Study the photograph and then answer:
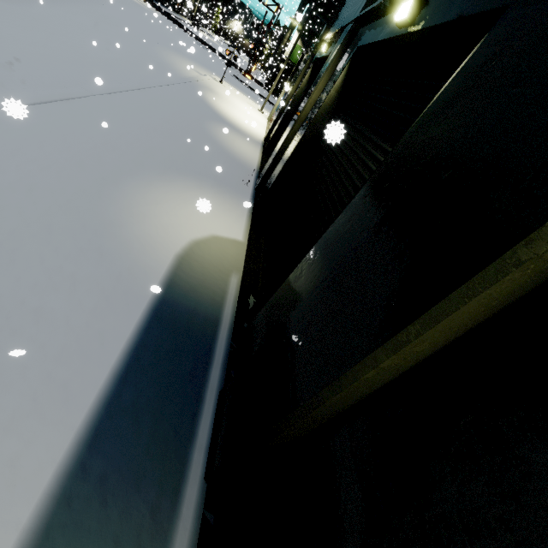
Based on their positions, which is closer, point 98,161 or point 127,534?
point 127,534

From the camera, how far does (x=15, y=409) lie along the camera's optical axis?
2.28 m

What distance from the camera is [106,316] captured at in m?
3.27

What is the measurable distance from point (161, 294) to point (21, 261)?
1570 millimetres

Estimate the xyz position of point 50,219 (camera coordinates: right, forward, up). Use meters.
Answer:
(-3.09, 3.78, 0.75)

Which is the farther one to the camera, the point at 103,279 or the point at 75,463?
the point at 103,279

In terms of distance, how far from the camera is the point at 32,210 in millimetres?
3734

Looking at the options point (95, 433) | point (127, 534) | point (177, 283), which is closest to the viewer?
point (127, 534)

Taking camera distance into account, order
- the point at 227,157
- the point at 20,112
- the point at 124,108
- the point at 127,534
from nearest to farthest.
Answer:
the point at 127,534, the point at 20,112, the point at 124,108, the point at 227,157

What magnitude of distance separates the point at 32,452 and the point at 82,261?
7.33ft

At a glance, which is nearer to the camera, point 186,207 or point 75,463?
point 75,463

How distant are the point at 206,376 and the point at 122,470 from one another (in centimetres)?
123

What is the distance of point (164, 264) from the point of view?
4395mm

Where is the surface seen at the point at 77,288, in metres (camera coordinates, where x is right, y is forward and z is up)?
(-2.37, 3.31, -0.17)

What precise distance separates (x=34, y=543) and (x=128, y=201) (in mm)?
4557

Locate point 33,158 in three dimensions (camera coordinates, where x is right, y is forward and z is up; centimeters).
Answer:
(-391, 446, 187)

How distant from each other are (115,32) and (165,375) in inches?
811

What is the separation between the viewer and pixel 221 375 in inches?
140

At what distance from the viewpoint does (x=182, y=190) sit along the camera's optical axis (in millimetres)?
6410

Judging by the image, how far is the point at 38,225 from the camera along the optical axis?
142 inches

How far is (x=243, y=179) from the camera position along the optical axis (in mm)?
9172

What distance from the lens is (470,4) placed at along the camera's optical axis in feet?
8.60

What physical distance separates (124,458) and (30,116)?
6.34m
